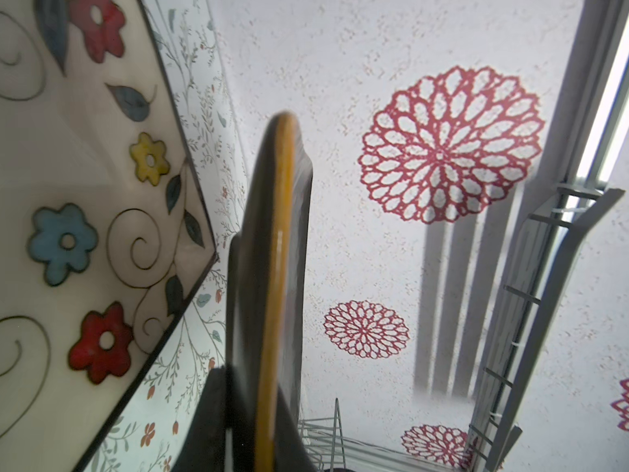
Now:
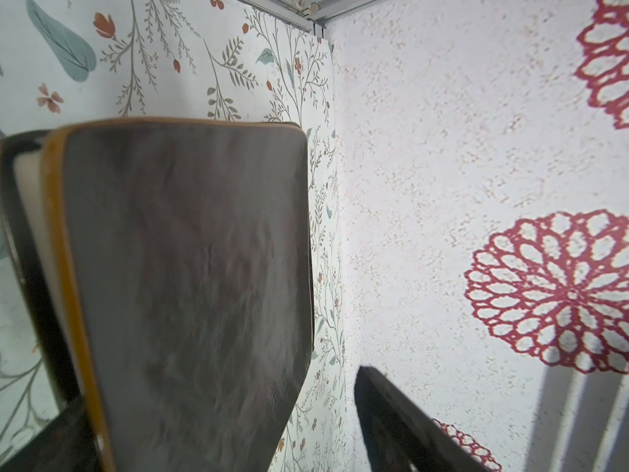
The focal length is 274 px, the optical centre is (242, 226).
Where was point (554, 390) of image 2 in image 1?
[433, 243]
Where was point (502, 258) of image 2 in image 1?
[385, 136]
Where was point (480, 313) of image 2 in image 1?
[374, 194]
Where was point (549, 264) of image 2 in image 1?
[421, 131]
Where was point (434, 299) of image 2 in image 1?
[337, 193]
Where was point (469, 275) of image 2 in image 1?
[361, 160]
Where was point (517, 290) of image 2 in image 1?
[400, 163]
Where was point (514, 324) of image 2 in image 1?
[400, 196]
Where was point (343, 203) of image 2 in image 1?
[240, 113]
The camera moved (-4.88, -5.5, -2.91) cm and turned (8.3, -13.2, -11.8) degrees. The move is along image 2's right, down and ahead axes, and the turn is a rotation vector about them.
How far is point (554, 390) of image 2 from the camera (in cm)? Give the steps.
Same point in image 1: (433, 243)
Lens distortion: small, but non-square pixels can throw off triangulation
Depth ≈ 38.4 cm
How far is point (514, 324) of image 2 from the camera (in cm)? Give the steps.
Same point in image 1: (400, 196)
Lens distortion: small, but non-square pixels can throw off triangulation
Depth ≈ 38.9 cm
